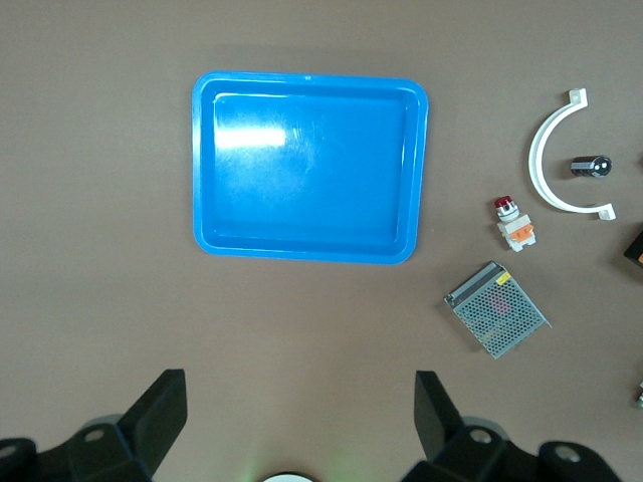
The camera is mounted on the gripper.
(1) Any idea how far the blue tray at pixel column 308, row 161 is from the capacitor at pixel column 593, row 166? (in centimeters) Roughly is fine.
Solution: 40 cm.
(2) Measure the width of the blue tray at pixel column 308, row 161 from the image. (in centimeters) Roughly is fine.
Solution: 33 cm.
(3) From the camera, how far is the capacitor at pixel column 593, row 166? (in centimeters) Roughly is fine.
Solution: 54 cm.
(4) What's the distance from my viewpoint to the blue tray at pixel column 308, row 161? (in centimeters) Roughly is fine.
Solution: 59 cm.
